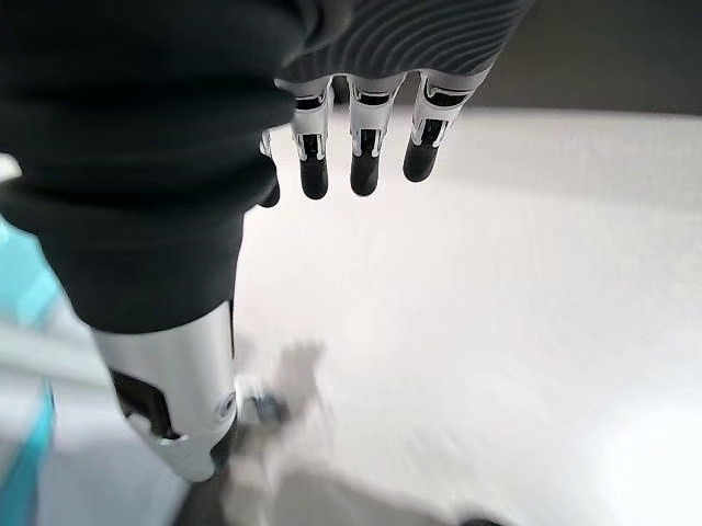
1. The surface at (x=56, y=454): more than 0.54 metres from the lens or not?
no
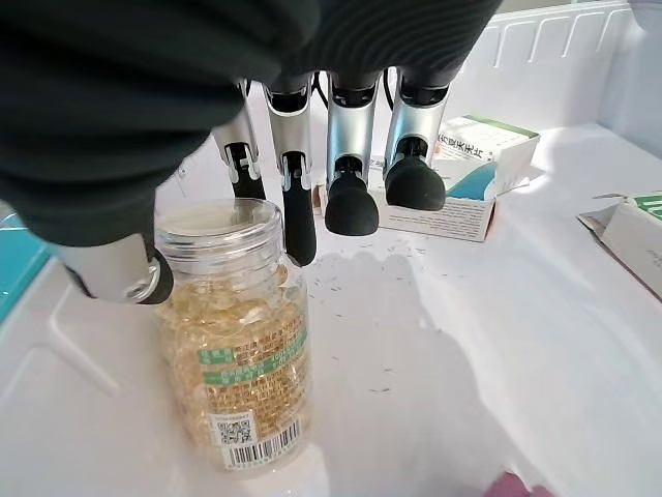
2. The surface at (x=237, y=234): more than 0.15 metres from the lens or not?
no
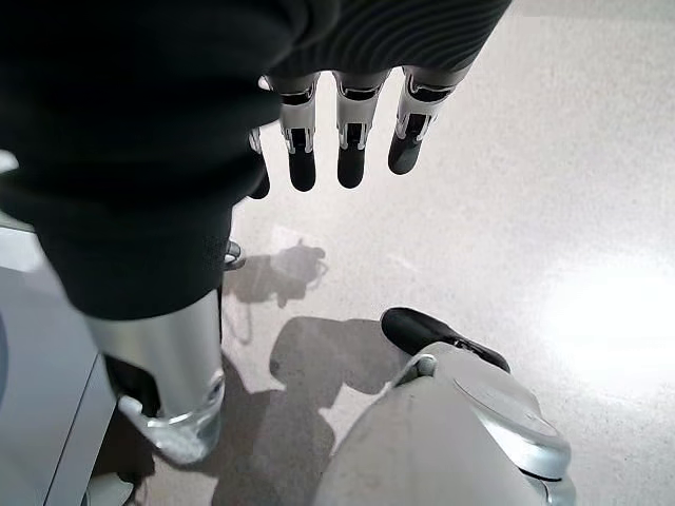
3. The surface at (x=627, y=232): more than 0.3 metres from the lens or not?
yes
